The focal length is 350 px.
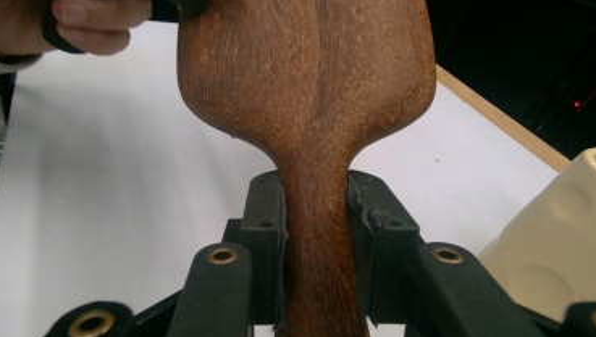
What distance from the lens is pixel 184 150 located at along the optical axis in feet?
0.899

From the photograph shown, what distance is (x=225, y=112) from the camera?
0.089m

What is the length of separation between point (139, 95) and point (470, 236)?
306 millimetres

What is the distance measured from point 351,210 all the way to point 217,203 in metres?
0.172

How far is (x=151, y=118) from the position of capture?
0.962 ft

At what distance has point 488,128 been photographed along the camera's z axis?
1.434 ft

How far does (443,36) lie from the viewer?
1.361 meters

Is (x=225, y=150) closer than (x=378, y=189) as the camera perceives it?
No

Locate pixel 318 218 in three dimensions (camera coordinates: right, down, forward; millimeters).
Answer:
(5, 12, 82)

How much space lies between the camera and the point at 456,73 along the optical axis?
1439mm

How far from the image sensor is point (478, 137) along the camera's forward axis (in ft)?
1.351

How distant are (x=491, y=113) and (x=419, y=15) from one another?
47.9cm

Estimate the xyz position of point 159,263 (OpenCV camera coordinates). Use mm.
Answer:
(-80, 55, 197)

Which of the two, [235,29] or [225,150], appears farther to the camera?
[225,150]

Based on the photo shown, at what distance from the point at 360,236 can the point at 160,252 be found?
0.524 ft

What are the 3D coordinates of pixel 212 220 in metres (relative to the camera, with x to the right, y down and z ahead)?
(-0.057, 0.034, 0.230)

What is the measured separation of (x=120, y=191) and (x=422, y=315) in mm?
217

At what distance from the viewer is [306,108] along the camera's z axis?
89 mm

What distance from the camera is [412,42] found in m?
0.095

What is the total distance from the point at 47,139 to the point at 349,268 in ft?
0.851

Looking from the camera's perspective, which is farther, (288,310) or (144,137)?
(144,137)

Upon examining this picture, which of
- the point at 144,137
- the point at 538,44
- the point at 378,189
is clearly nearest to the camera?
the point at 378,189

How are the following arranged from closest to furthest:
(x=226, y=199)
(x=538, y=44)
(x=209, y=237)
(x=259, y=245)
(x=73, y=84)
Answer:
(x=259, y=245) < (x=209, y=237) < (x=226, y=199) < (x=73, y=84) < (x=538, y=44)
